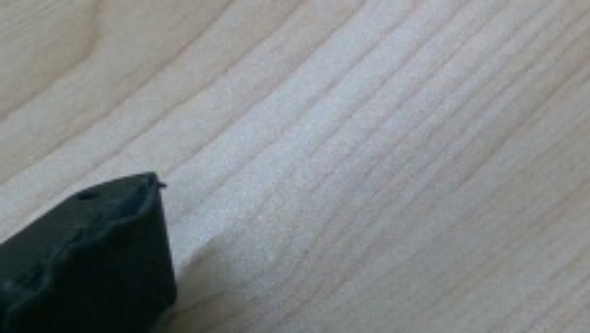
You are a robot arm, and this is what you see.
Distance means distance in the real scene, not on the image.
Measured point to point, point column 52, row 288 and point column 347, row 126 are 6.3 cm apart.
The distance from the camera to point column 52, row 288 comes out to 6.4 cm.
As for point column 203, row 3 and point column 455, row 226, the farther away is point column 203, row 3.
